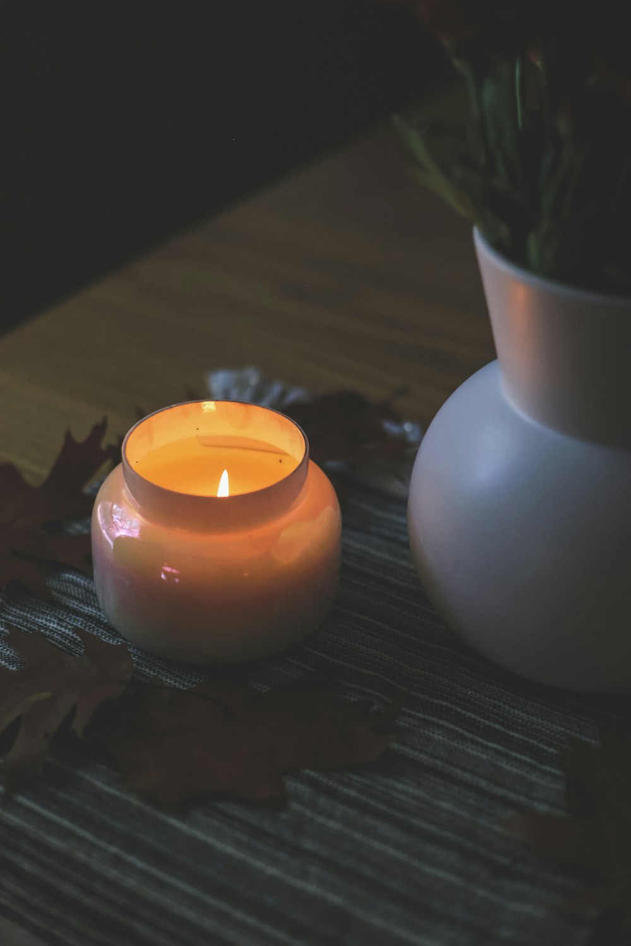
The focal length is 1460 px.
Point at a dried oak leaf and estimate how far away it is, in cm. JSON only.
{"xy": [241, 738], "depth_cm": 56.6}
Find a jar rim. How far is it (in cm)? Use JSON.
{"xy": [215, 504], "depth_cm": 56.8}
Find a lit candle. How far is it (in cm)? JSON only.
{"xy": [217, 533], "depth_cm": 57.6}
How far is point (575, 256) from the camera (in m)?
0.510
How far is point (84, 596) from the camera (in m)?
0.648
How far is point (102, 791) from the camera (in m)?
0.555
